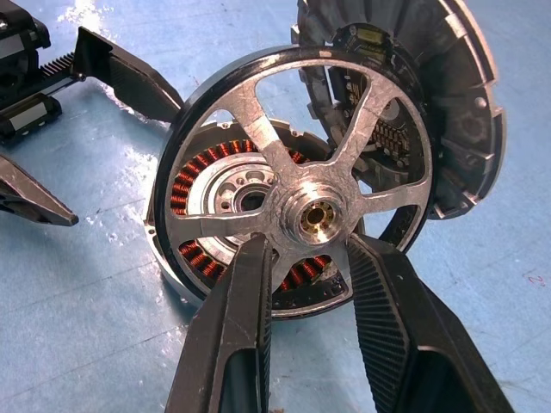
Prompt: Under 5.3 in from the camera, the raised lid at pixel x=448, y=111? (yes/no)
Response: yes

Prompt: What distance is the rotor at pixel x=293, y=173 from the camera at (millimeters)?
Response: approximately 91 mm

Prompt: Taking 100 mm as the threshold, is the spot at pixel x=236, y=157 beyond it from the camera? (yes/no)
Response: yes

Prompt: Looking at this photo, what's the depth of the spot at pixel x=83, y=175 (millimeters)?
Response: approximately 172 mm

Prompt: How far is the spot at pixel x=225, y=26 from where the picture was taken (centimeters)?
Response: approximately 25.0 cm

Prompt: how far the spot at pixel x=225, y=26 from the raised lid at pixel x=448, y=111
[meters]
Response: approximately 0.209 m

